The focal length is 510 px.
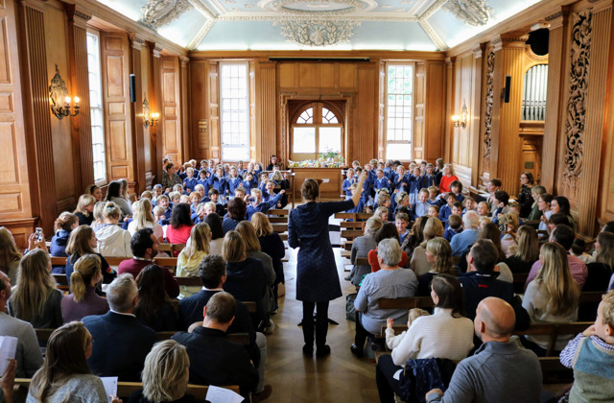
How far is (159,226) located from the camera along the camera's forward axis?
6.80m

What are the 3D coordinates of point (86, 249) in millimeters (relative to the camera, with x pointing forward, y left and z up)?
(4820, 2093, -461)

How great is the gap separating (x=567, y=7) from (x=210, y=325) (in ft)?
29.1

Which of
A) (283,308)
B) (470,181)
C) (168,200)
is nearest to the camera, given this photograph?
(283,308)

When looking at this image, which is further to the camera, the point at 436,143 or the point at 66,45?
the point at 436,143

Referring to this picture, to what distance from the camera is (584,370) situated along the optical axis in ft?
8.98

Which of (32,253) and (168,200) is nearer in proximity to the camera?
(32,253)

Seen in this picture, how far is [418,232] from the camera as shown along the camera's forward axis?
19.8 ft

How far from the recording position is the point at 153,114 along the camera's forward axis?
13469 mm

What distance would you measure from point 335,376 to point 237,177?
821cm

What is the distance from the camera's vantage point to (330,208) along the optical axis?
501 centimetres

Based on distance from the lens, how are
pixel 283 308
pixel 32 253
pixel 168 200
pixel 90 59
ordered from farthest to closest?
pixel 90 59, pixel 168 200, pixel 283 308, pixel 32 253

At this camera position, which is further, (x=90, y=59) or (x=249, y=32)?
(x=249, y=32)

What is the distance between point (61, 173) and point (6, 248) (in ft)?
15.4

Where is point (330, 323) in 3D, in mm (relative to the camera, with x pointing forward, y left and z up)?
(6297, -292, -1519)

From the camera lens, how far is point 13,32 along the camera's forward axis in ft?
24.9

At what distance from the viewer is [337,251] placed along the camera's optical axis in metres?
10.1

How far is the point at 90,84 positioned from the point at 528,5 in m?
9.27

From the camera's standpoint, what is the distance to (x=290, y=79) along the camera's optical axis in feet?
55.6

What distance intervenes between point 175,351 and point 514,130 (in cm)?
1144

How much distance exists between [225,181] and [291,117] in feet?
19.0

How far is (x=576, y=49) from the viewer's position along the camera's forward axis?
8.84 meters

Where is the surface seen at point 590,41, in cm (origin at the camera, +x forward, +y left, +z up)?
(838, -468, 264)
